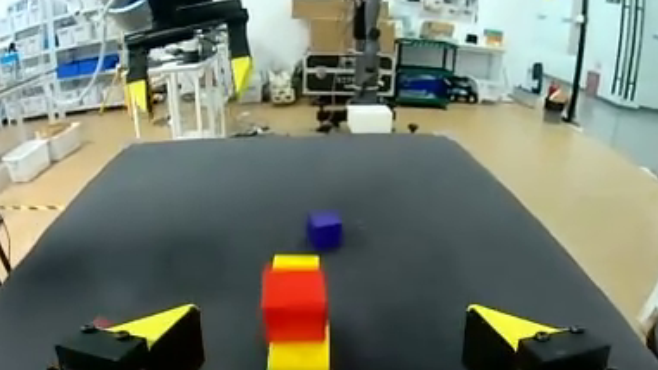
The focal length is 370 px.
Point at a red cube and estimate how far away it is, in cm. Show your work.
Pixel: (294, 294)
Edge pixels: (261, 304), (325, 304)
Span in pixels = 325 − 261 = 64 px
True span ≈ 3.0 cm
Depth = focal length × true span ÷ span in pixels = 370 × 3.0 ÷ 64 = 17.3 cm
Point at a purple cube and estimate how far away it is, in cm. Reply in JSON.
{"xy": [325, 225], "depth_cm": 38.5}
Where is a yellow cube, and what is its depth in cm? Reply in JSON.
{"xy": [297, 367], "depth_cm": 16.1}
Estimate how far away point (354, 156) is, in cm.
63.1
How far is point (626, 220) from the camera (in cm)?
186.5
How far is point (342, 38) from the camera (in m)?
3.62
